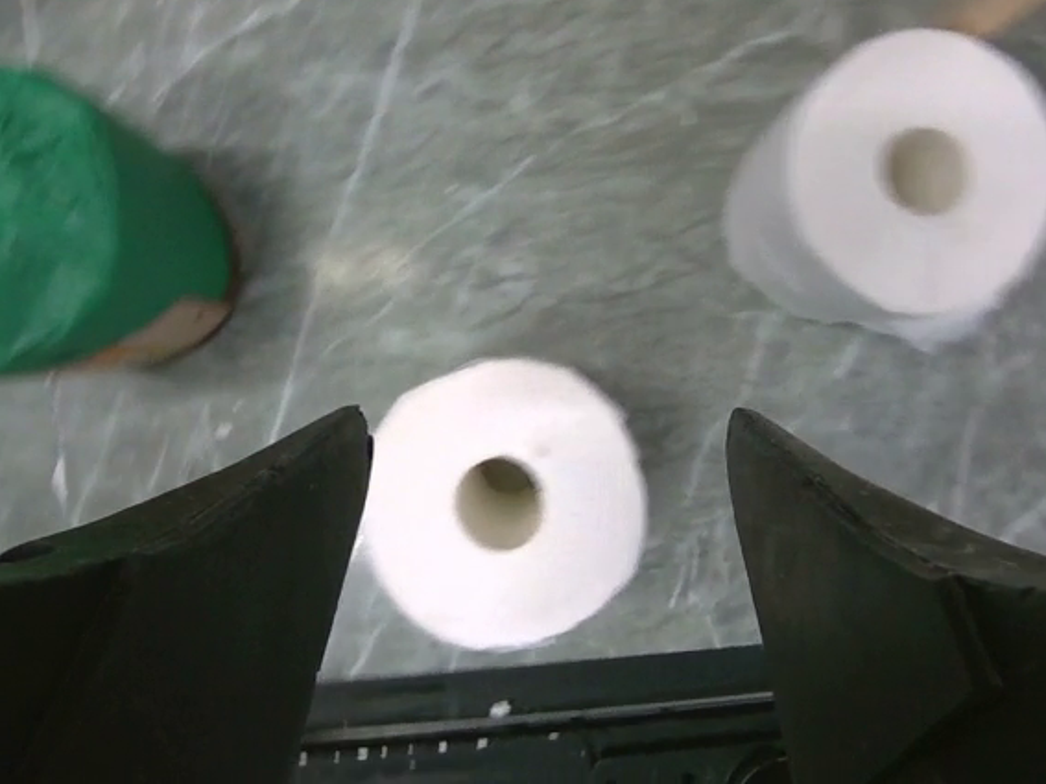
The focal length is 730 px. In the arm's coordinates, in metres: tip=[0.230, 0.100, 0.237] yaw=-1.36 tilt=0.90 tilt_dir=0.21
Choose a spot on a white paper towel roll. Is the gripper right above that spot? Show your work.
White paper towel roll: pixel (506, 511)
Where the gripper would land: (558, 393)
Offset right in the picture ~ -0.022 m
Offset up in the picture ~ -0.049 m
Picture right, in the arm's axes = (cos(yaw), sin(yaw)) = (cos(-1.36), sin(-1.36)) = (0.209, -0.978)
Picture up, in the arm's axes = (-sin(yaw), cos(yaw)) = (0.978, 0.209)
Move = offset right * picture right + offset up * picture up = -0.022 * (0.209, -0.978) + (-0.049) * (0.978, 0.209) = (-0.053, 0.011) m
New position = tip + move = (0.230, 0.100) + (-0.053, 0.011) = (0.177, 0.111) m
Length of the move = sqrt((-0.053)**2 + 0.011**2) = 0.054 m
Lined up (within 0.02 m)? 0.054 >= 0.02, so no
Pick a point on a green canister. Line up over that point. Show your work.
Green canister: pixel (100, 244)
Where the gripper would land: (558, 393)
Offset right in the picture ~ -0.167 m
Offset up in the picture ~ 0.054 m
Picture right, in the arm's axes = (cos(yaw), sin(yaw)) = (cos(-1.36), sin(-1.36)) = (0.209, -0.978)
Picture up, in the arm's axes = (-sin(yaw), cos(yaw)) = (0.978, 0.209)
Move = offset right * picture right + offset up * picture up = -0.167 * (0.209, -0.978) + 0.054 * (0.978, 0.209) = (0.018, 0.175) m
New position = tip + move = (0.230, 0.100) + (0.018, 0.175) = (0.248, 0.275) m
Length of the move = sqrt(0.018**2 + 0.175**2) = 0.176 m
Lined up before moving (within 0.02 m)? 0.176 >= 0.02, so no
